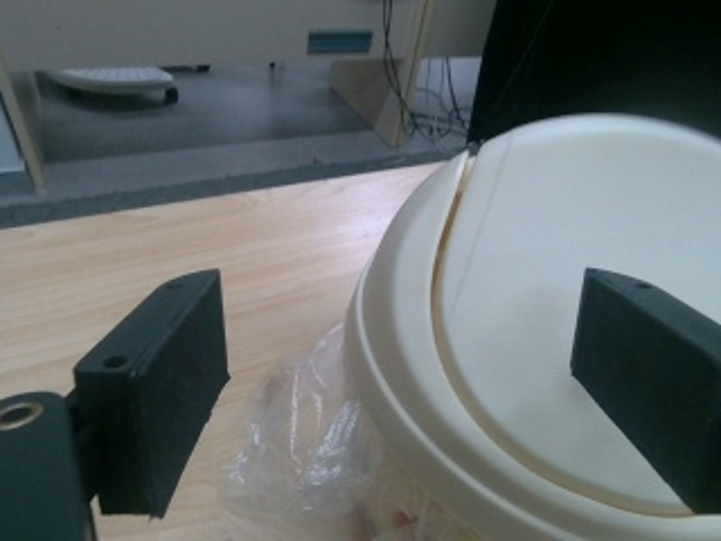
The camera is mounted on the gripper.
Check whether the distance from the camera to the spot at (476, 120) exceeds 78 cm. Answer yes or no.
=> Yes
I need the actual distance from the spot at (672, 330) to the spot at (23, 32), not the on-screen one. (in cm)
=> 149.7 cm
Guess how far the spot at (508, 294) is from the lens. (in cm)
=> 13.0 cm
Where along the depth axis is the spot at (672, 330), counting from the camera in cm?
=> 7.5 cm
Along the viewing direction, how far away is the spot at (523, 73) in cm?
=> 143.0 cm
The spot at (609, 23) vs the spot at (23, 32), which is nearer the lens?
=> The spot at (23, 32)
How far away from the viewer does the spot at (496, 176) sit in cm?
=> 14.2 cm
Estimate, in the real 3D scene, the distance from the spot at (609, 23) to the spot at (496, 176). (in cm)
=> 151.7 cm
